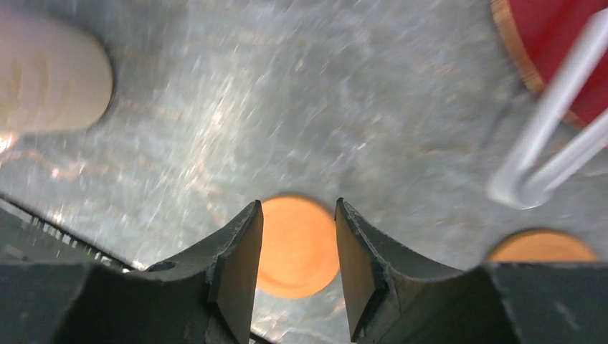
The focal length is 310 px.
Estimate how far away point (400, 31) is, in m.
0.23
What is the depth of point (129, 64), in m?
0.25
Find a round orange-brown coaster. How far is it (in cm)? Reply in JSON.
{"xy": [298, 257], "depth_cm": 26.2}
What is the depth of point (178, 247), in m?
0.28
